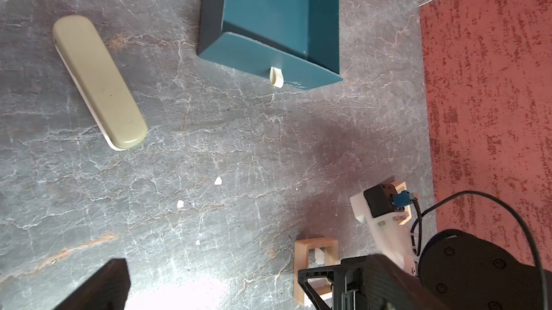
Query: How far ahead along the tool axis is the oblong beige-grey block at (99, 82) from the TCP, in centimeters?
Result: 12.5 cm
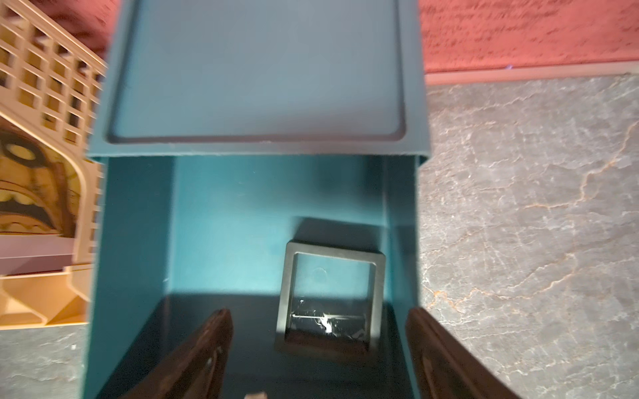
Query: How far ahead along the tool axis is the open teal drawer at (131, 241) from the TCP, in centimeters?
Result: 5.7 cm
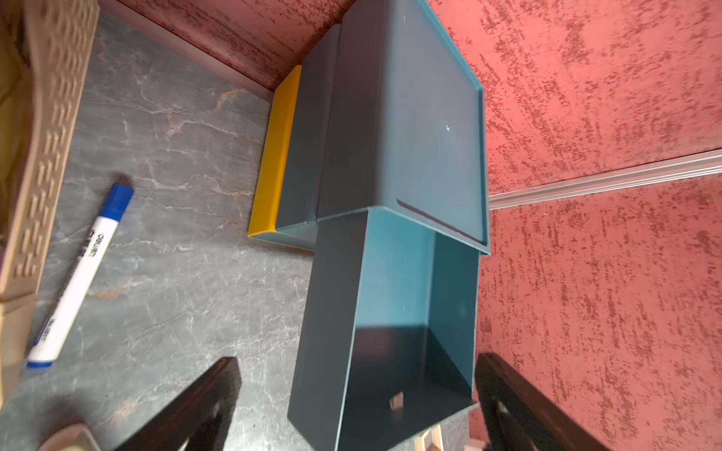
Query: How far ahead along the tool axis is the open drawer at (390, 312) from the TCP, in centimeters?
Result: 13.7 cm
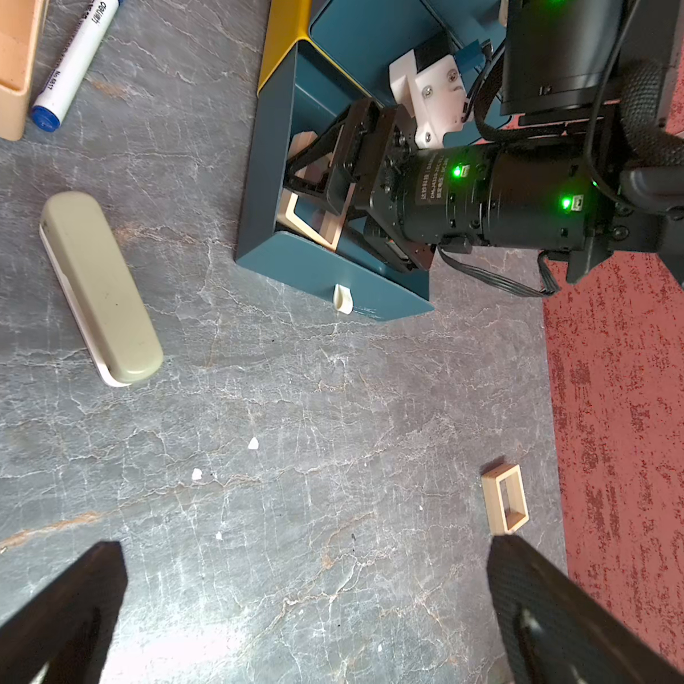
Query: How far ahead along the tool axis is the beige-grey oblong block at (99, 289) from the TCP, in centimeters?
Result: 13.6 cm
